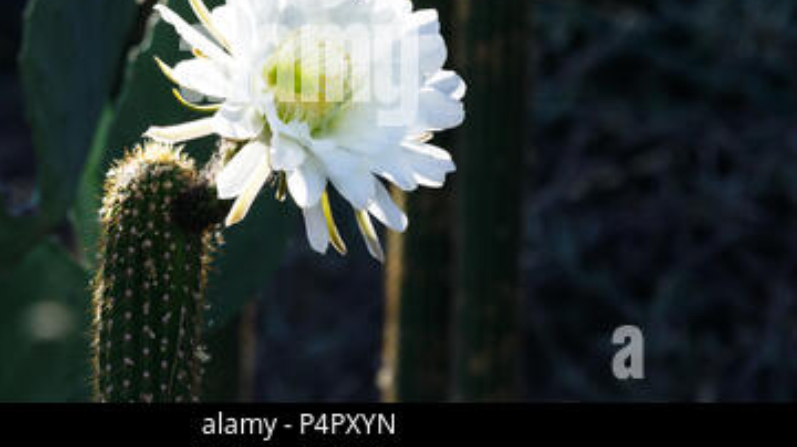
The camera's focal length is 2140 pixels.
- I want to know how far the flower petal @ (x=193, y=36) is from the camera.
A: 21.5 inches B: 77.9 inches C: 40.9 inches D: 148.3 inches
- C
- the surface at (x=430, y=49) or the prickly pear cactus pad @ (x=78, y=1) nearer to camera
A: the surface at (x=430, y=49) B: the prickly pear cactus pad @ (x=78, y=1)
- A
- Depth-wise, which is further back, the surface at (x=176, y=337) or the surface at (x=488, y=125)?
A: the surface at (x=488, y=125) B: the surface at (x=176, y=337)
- A
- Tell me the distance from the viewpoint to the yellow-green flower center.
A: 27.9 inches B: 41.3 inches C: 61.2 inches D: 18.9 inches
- B
